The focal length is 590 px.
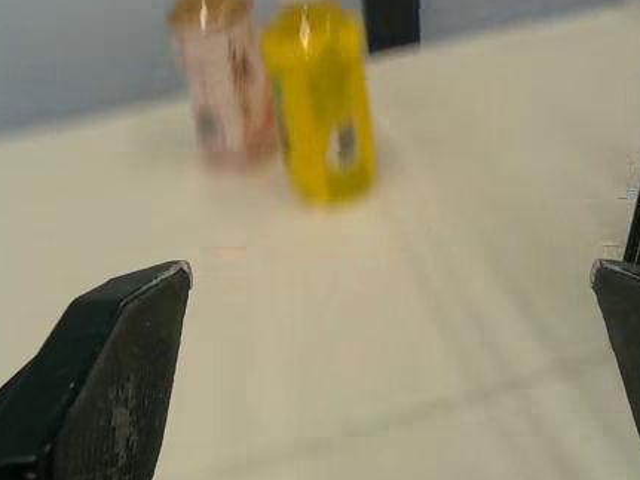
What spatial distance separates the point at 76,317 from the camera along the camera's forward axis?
0.075 meters

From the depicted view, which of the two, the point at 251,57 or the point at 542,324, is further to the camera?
the point at 251,57

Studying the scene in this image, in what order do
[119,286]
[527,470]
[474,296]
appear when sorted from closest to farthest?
1. [119,286]
2. [527,470]
3. [474,296]

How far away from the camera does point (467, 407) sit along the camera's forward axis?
0.853 feet

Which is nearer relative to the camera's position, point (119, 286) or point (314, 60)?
point (119, 286)

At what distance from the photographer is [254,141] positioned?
16.80 inches

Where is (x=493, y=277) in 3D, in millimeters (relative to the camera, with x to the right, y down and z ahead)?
(96, 21, 321)

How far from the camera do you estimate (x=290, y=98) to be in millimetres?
344

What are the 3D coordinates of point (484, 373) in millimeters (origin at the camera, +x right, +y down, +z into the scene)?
(77, 62, 272)

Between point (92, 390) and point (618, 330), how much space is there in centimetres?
7.9

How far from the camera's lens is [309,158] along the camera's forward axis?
367 mm

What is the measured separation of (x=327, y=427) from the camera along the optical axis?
263 millimetres

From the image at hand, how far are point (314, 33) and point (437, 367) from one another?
19.0cm

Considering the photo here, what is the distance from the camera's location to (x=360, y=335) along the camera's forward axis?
0.992 ft

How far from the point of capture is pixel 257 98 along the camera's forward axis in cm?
41.0

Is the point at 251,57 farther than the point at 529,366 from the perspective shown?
Yes

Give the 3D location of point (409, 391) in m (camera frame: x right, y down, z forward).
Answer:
(0.042, 0.070, 0.272)

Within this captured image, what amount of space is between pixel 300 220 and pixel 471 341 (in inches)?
5.66

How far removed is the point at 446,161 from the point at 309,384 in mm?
206

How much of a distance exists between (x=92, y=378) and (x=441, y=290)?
270mm

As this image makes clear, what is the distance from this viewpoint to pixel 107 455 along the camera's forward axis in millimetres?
68

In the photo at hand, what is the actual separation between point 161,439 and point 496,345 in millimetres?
226

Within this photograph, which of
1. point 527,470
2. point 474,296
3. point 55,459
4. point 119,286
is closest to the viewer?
point 55,459
